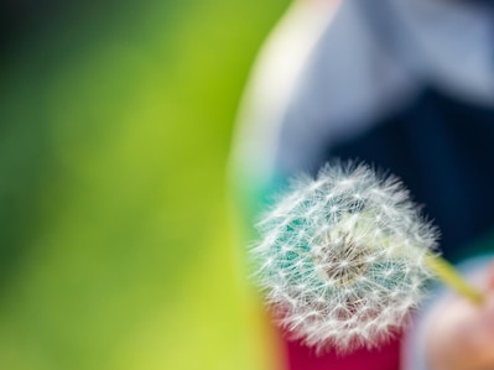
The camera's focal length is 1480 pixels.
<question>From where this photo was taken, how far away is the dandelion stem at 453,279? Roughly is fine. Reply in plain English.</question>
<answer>14 in, roughly.</answer>
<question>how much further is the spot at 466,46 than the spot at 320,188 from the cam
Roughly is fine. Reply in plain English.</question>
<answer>Just about 7 in.</answer>
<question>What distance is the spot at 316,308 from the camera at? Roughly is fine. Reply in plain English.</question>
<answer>Roughly 14 in from the viewpoint.</answer>
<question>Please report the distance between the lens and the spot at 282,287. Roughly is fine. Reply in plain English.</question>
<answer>14 in or so.</answer>
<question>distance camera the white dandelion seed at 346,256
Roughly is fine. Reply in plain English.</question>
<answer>14 in or so.</answer>
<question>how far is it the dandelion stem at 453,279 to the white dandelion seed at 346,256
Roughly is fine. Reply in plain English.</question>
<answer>Around 1 in, point to point.</answer>
